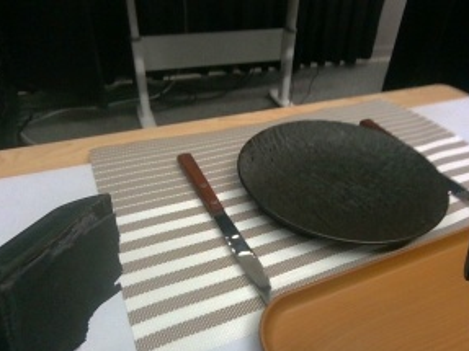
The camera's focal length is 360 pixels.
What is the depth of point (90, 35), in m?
1.387
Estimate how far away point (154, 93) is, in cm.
201.8
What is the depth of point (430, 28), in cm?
131.8
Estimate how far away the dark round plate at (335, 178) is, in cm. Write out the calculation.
True size ~ 20.2 cm
Edge pixels: (237, 162), (446, 201)
Apparent size = sqrt((446 - 237)**2 + (201 - 162)**2) = 213 px
Depth = focal length * true size / apparent size = 360 * 20.2 / 213 = 34.1 cm
